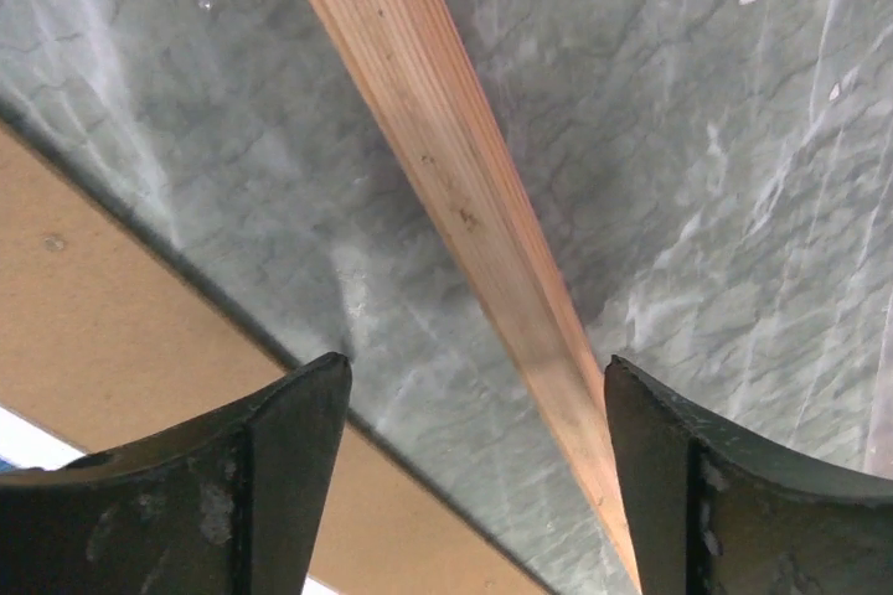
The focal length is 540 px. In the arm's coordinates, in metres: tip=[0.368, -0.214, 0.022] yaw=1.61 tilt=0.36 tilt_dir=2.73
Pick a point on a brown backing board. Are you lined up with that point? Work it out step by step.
Brown backing board: at (108, 353)
Going straight down, the gripper lands at: (470, 344)
Offset right in the picture ≈ -0.095 m
Offset up in the picture ≈ 0.010 m
Picture right, in the arm's axes = (cos(yaw), sin(yaw)) = (cos(1.61), sin(1.61)) = (-0.039, 0.999)
Picture up, in the arm's axes = (-sin(yaw), cos(yaw)) = (-0.999, -0.039)
Move = offset right × picture right + offset up × picture up = -0.095 × (-0.039, 0.999) + 0.010 × (-0.999, -0.039) = (-0.006, -0.095) m
Goal = tip + move = (0.368, -0.214) + (-0.006, -0.095) = (0.362, -0.309) m
Distance to move = √((-0.006)² + (-0.095)²) = 0.095 m
Lined up (within 0.02 m)? 0.095 ≥ 0.02, so no
